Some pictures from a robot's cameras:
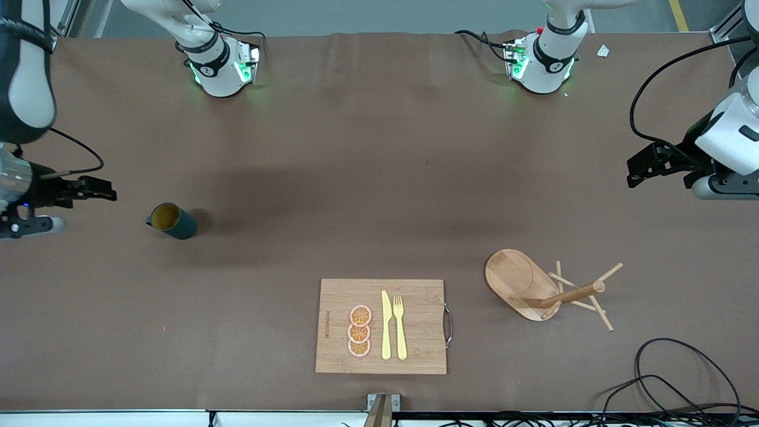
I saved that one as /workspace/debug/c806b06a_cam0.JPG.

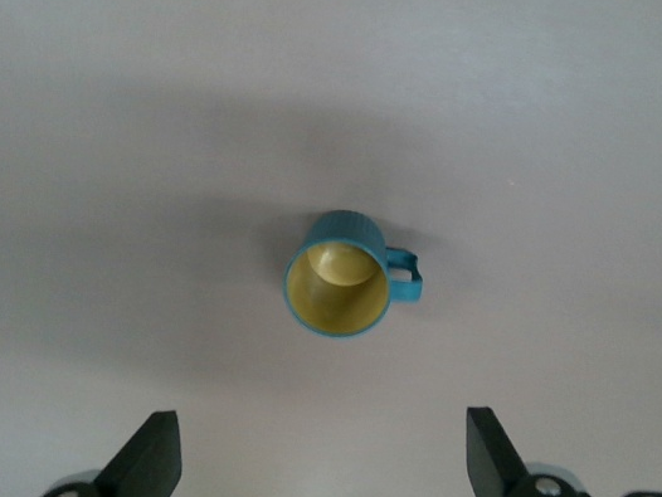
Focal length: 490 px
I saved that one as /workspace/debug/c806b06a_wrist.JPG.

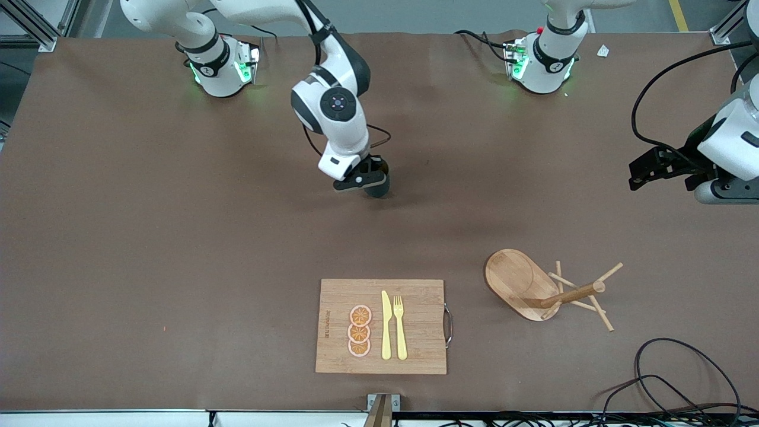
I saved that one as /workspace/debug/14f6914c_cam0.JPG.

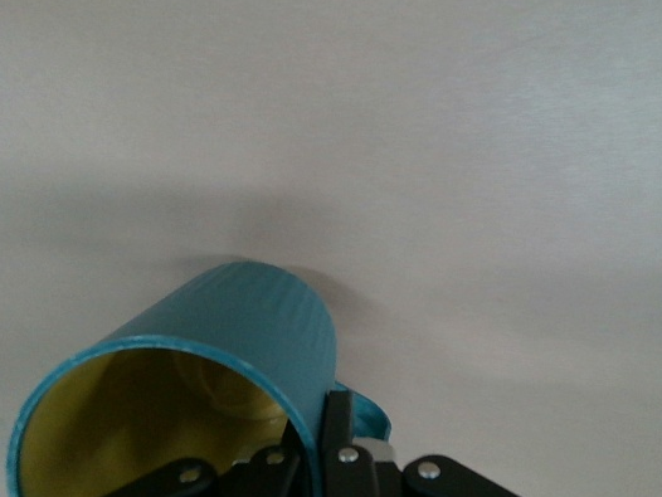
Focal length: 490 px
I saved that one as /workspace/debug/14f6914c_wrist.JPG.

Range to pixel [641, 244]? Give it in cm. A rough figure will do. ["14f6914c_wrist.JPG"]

22

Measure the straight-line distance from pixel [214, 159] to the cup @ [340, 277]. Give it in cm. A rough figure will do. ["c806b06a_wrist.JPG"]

16

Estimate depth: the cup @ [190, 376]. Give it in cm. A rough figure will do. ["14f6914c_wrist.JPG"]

21

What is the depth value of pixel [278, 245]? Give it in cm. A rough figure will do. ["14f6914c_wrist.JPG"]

23

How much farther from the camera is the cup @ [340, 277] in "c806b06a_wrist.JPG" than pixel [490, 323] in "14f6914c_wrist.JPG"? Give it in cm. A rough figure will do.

24

